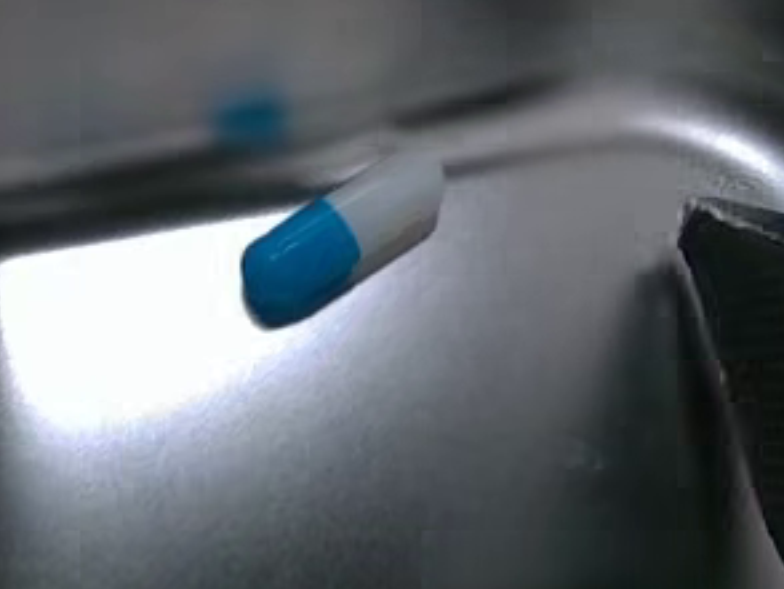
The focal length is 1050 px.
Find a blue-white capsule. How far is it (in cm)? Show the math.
Location: (348, 233)
Endpoints: (246, 300), (440, 173)
Apparent span = √((440 - 246)² + (300 - 173)²) = 232 px
Real span ≈ 2.3 cm
Distance = focal length × real span / apparent span = 1050 × 2.3 / 232 = 10.4 cm
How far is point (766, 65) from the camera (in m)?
0.104
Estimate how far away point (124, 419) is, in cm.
9.7
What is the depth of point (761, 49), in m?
0.103
